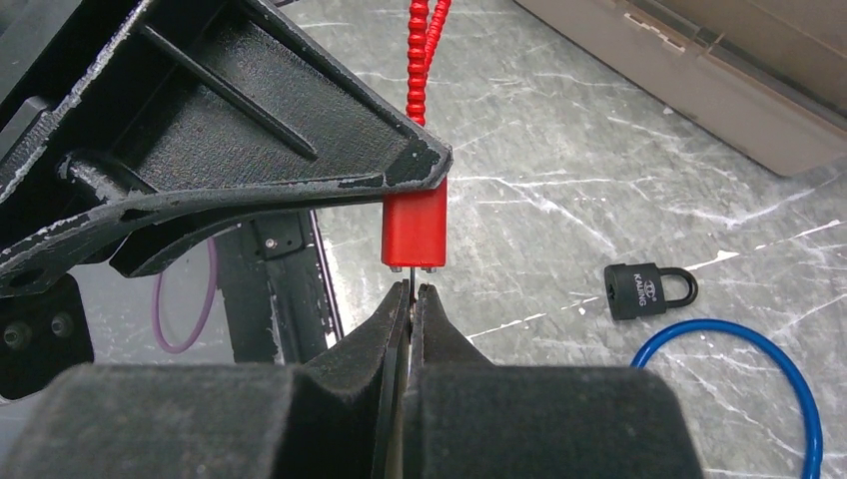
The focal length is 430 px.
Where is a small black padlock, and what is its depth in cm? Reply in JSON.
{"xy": [633, 281], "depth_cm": 43.5}
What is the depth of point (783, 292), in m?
0.442
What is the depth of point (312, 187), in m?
0.116
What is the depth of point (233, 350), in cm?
48.6
